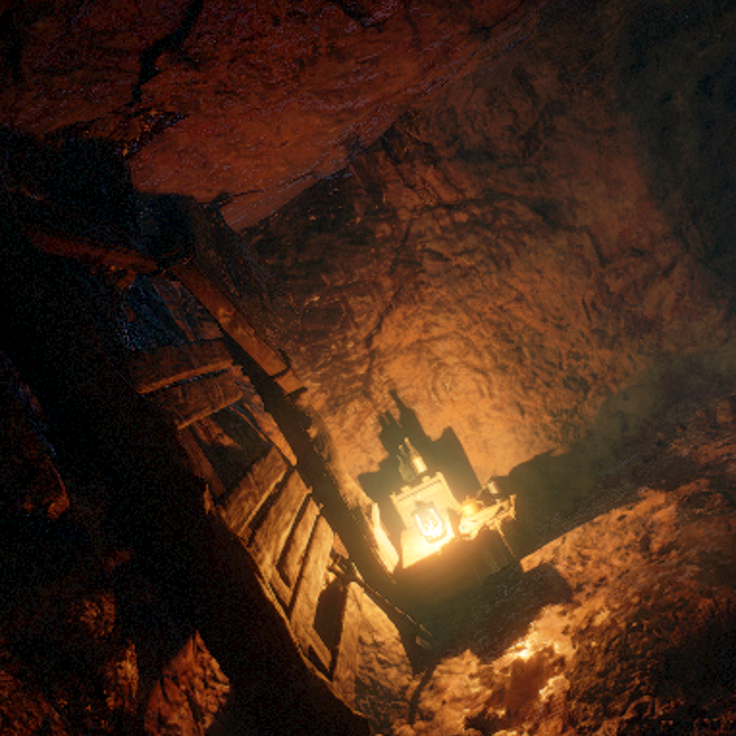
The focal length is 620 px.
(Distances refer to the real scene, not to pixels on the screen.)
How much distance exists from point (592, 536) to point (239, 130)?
182 inches

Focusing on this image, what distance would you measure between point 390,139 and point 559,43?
1947 millimetres

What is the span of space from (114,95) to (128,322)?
230cm

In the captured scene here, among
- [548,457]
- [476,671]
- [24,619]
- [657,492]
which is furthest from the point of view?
[548,457]

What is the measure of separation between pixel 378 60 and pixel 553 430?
15.1ft

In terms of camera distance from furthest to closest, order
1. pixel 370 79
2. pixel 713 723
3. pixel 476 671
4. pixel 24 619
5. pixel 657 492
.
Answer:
pixel 657 492, pixel 370 79, pixel 476 671, pixel 713 723, pixel 24 619

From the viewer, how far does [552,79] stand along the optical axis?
674 centimetres

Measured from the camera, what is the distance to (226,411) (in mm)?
5678

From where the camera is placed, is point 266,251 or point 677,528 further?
point 266,251

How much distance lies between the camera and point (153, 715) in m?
3.25

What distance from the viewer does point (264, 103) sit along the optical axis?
4518mm

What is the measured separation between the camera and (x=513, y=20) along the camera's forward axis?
4918 mm

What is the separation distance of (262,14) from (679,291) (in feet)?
20.2

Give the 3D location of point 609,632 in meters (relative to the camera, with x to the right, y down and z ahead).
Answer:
(1.74, 1.91, 4.09)

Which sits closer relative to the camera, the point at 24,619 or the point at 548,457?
the point at 24,619

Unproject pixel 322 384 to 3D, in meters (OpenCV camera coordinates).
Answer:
(-0.52, 0.23, 7.82)

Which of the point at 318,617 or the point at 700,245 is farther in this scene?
the point at 700,245

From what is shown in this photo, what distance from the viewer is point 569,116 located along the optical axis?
278 inches

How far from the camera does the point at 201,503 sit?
8.90 feet

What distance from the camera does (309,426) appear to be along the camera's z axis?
6.09m

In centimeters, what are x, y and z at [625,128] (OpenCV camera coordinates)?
(290, -269, 685)

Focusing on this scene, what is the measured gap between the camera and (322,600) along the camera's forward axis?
5.17 m

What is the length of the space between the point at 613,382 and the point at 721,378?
161cm
